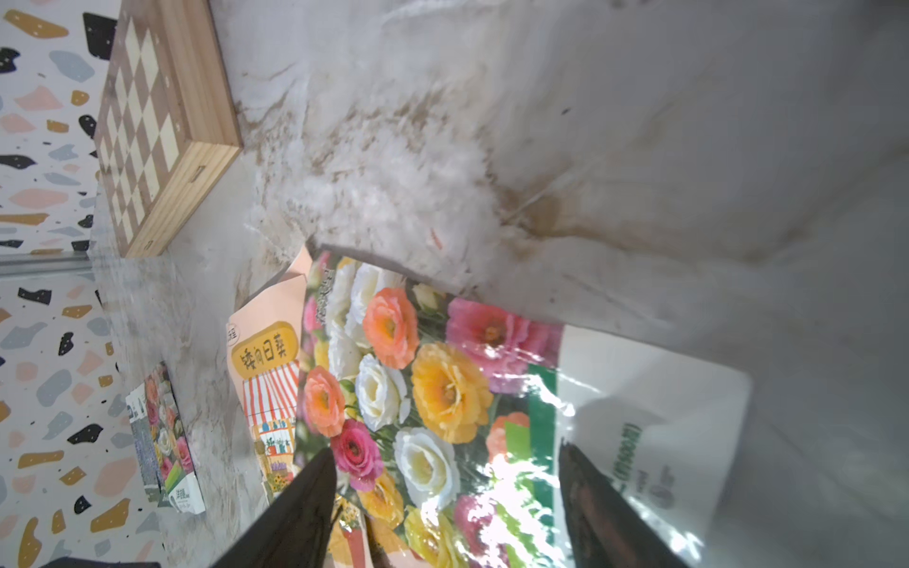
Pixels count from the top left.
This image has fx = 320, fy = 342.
(1) Say the move that gets the fingers lined up with the wooden chessboard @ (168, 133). Report lengths in meters. Reply in plain English.
Solution: Move 0.175 metres to the left and 0.077 metres up.
(2) Estimate the distance from the camera to the wooden chessboard. Report lengths in meters. Reply in plain English.
Solution: About 0.196 metres.
